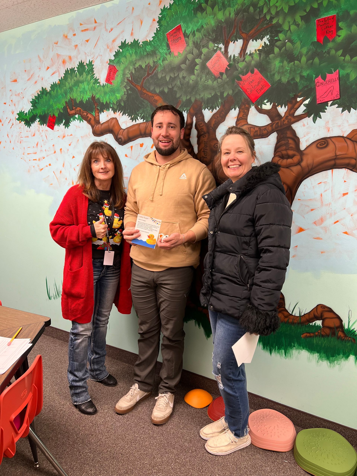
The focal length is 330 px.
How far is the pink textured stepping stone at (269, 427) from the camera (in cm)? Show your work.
Edges: (248, 432), (295, 431)
Actual size ≈ 28.0 cm
Size in the image = √((295 - 248)² + (432 - 431)²) = 47 px
Distance from the camera = focal length · actual size / size in the image = 330 · 28.0 / 47 = 196.6 cm
